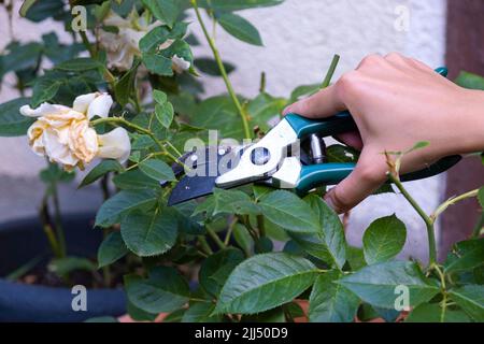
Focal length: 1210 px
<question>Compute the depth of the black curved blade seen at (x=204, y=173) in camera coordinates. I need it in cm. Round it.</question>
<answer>83 centimeters</answer>
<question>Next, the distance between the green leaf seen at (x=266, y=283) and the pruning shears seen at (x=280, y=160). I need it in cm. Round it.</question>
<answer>10 centimeters</answer>
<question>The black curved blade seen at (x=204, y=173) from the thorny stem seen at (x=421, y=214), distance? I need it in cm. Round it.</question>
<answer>15 centimeters</answer>
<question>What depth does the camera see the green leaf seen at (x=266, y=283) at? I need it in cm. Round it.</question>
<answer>76 centimeters</answer>
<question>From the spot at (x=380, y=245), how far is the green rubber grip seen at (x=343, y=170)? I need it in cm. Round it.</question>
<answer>6 centimeters</answer>
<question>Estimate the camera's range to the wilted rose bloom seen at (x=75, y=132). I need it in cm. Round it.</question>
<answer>79 centimeters</answer>
